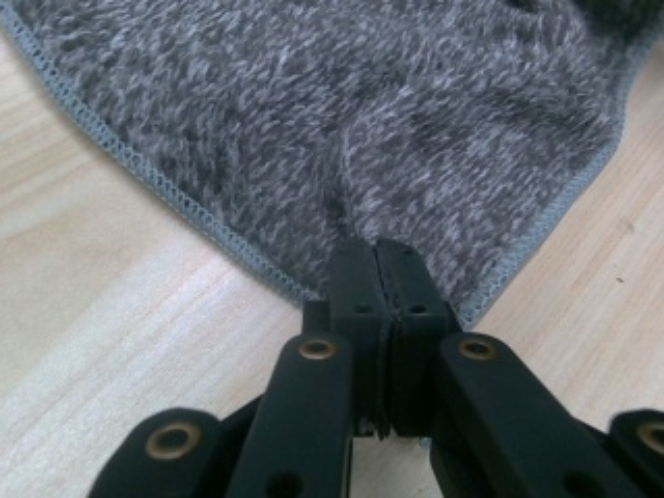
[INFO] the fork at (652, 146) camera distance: not in the image
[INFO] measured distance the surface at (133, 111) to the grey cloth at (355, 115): 5.7 centimeters
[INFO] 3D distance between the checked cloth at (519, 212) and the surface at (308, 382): not in the image
